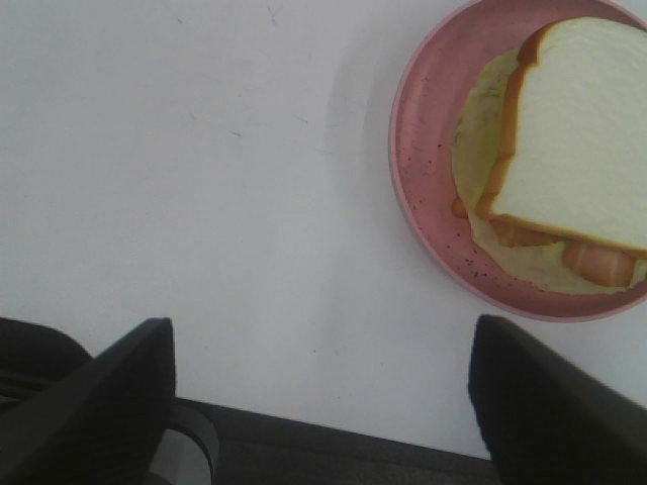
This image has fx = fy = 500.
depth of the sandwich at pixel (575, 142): 11 inches
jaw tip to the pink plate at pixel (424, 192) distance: 9 inches
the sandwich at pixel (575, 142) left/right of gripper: Right
